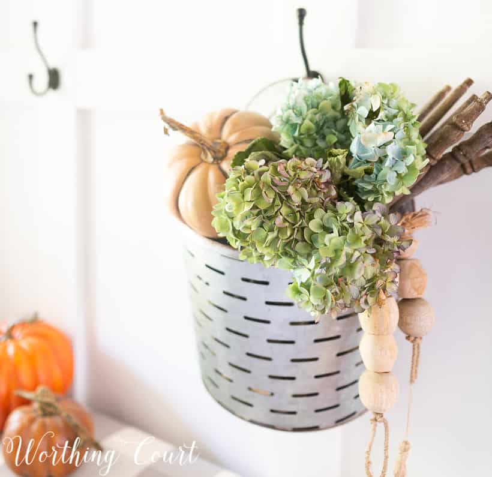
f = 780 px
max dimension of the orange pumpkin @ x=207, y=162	13.5 cm
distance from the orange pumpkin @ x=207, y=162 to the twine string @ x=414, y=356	31.2 cm
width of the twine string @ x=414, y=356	0.8 cm
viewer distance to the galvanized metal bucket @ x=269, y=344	87.7 cm
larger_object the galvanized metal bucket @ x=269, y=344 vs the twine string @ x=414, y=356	the galvanized metal bucket
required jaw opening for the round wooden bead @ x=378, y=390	4.7 cm
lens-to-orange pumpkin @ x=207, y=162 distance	87.5 cm
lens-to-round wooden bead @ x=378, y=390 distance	80.5 cm
